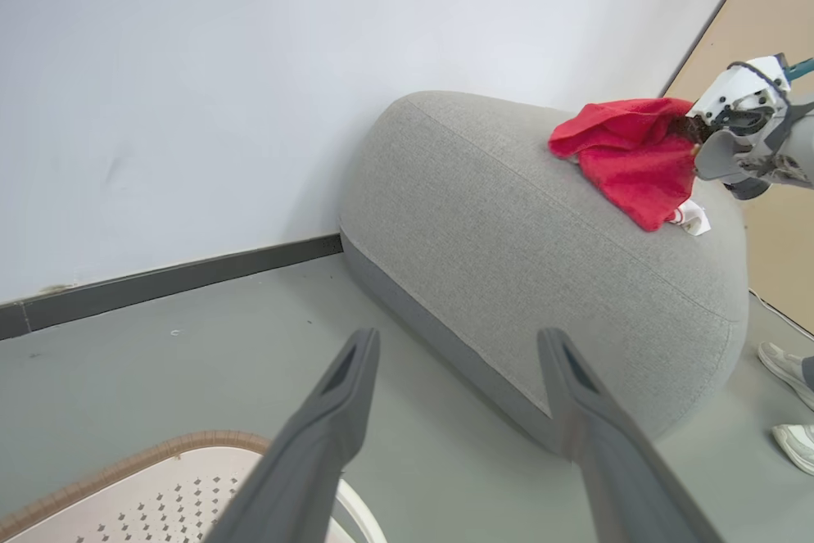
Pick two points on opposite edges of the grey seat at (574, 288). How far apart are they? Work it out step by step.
Real span ~ 53.7 cm
Endpoints: (346, 174), (733, 367)
Span in pixels = sqrt((733 - 346)**2 + (367 - 174)**2) = 432 px
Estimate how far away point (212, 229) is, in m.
0.52
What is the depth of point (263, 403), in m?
0.47
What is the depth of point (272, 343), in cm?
54.3
